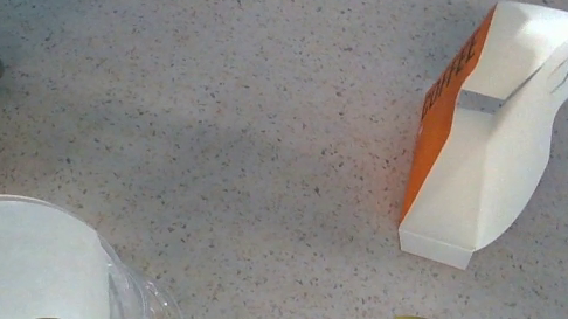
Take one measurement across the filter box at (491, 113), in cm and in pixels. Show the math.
Physical size ≈ 17.0 cm
Opposite edges: (436, 261), (533, 5)
Size in pixels = sqrt((533 - 436)^2 + (261 - 5)^2) = 274 px
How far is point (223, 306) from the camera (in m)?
0.310
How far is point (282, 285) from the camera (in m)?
0.314
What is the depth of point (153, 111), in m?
0.365
